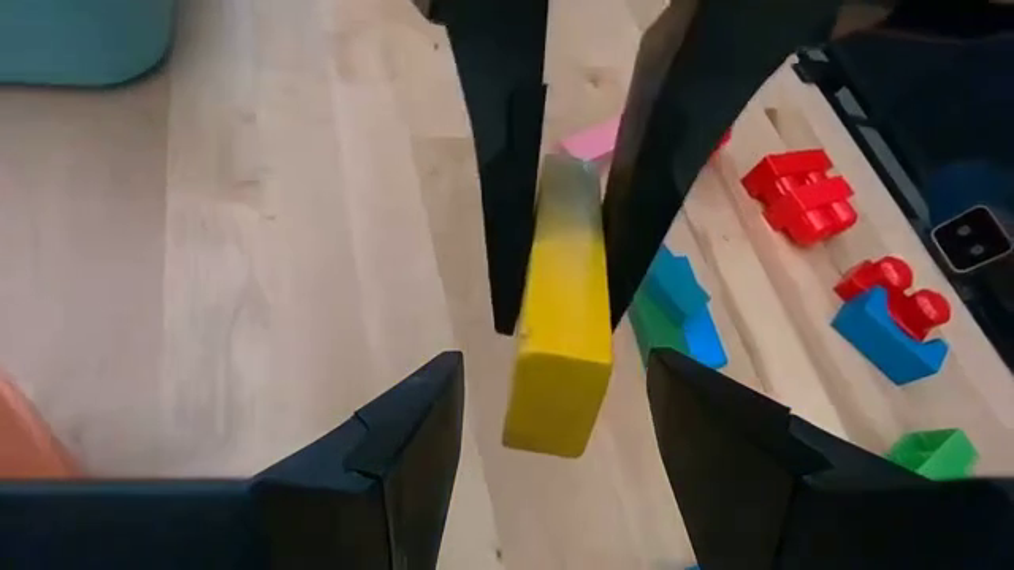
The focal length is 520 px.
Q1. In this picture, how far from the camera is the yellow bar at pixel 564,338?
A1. roughly 80 mm

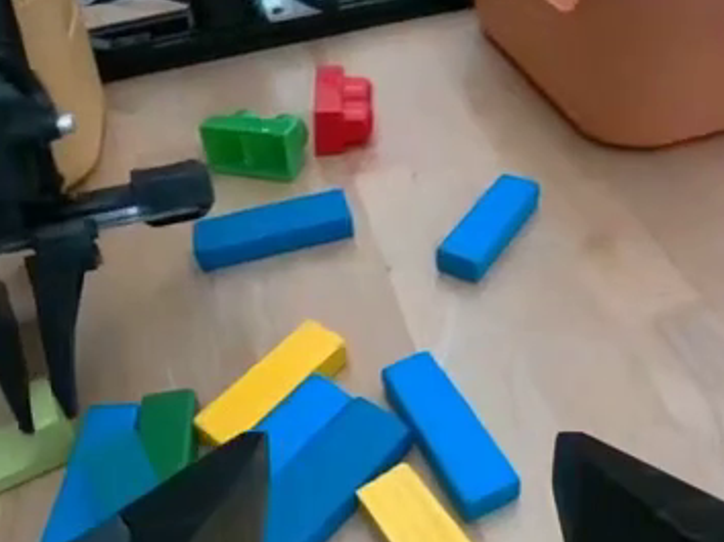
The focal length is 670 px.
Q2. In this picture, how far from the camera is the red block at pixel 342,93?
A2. roughly 435 mm

